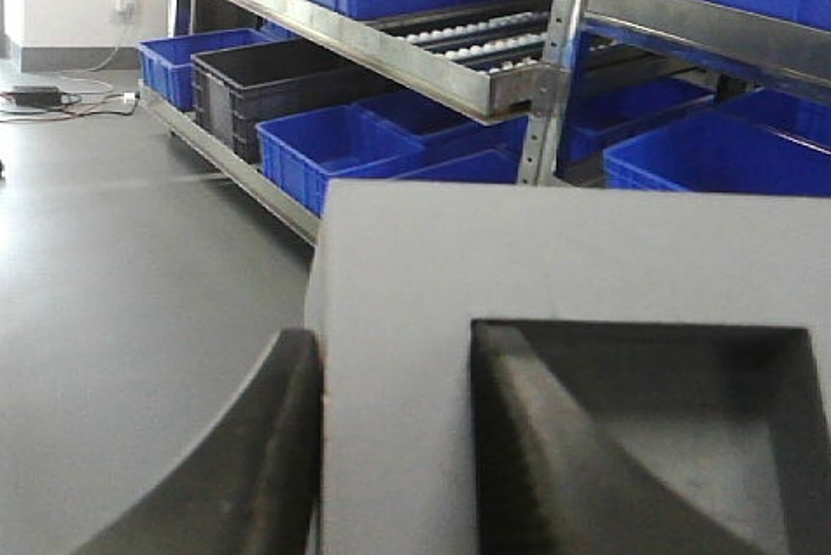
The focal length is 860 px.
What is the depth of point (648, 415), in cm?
12.8
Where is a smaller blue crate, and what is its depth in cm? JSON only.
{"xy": [342, 142], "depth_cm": 258.8}
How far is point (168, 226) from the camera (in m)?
2.604
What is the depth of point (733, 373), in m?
0.132
